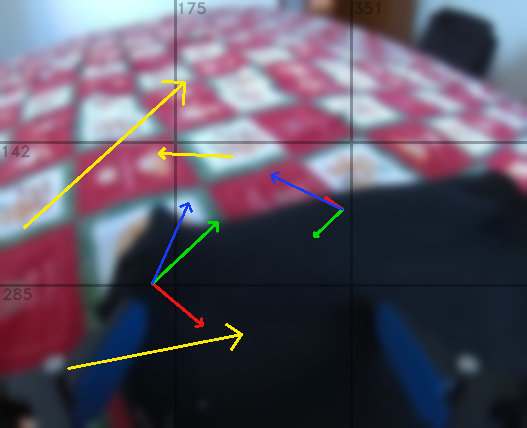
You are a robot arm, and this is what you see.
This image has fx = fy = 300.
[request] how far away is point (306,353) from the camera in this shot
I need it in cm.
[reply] 10.1 cm
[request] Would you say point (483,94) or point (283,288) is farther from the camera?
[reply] point (483,94)
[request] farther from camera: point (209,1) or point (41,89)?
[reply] point (209,1)
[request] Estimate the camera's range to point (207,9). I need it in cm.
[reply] 124.5 cm
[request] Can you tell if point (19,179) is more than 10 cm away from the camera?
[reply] yep
